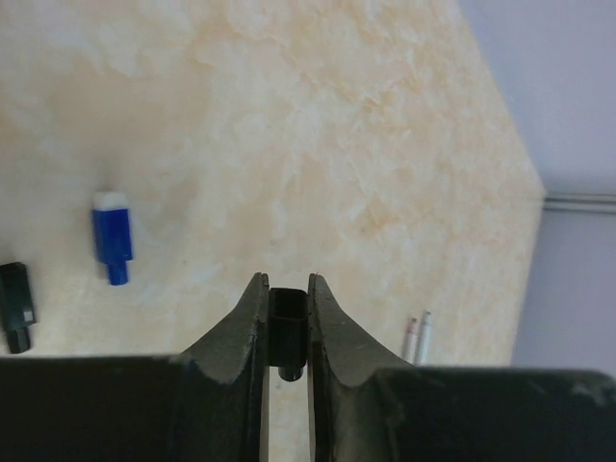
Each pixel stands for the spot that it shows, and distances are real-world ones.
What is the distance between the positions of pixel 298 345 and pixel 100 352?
11.4 centimetres

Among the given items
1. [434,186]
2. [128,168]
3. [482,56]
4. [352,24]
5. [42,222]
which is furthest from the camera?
[482,56]

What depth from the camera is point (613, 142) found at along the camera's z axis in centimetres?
60.8

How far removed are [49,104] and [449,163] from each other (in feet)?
1.275

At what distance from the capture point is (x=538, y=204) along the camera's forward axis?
760mm

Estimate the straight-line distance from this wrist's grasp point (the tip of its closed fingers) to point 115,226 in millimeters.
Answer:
83

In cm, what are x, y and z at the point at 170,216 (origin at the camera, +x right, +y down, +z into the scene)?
(-6.9, -0.7, 20.6)

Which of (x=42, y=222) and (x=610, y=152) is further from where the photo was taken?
(x=610, y=152)

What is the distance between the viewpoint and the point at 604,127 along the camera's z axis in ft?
1.891

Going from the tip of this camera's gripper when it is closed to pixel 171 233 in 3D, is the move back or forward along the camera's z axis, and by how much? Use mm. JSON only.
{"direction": "forward", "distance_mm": 58}

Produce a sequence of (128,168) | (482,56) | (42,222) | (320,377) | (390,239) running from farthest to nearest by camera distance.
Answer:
(482,56) > (390,239) > (128,168) > (42,222) > (320,377)

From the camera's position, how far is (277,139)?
0.255 m

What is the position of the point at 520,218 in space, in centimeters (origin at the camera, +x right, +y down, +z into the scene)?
(33.9, -1.9, 67.7)

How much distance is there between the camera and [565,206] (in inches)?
31.97

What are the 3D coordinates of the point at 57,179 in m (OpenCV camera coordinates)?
(-0.102, -0.021, 0.164)

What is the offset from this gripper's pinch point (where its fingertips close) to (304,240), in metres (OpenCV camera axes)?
(0.004, -0.013, 0.136)

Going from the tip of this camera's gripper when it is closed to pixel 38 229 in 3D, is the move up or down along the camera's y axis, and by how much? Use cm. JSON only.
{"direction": "up", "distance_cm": 2.0}

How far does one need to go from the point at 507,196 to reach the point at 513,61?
0.197 meters

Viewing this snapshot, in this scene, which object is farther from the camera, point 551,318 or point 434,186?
point 551,318

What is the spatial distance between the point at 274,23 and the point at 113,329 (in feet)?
0.626

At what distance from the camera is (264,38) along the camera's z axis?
0.783ft

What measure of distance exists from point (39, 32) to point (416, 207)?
0.329 metres

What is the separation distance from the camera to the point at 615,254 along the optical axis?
755 mm

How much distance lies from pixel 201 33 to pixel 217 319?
15.3 centimetres

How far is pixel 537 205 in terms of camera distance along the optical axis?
0.753 m

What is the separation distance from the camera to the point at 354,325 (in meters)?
0.098

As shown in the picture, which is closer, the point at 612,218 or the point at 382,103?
the point at 382,103
